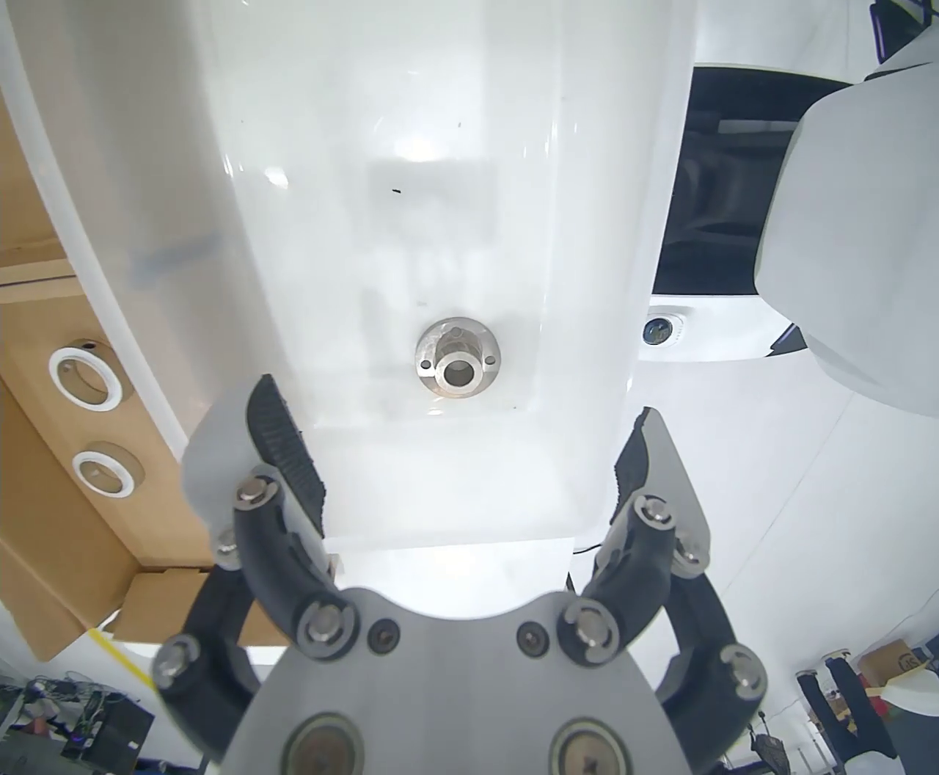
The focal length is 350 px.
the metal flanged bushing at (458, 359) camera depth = 21cm
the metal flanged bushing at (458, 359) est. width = 6cm
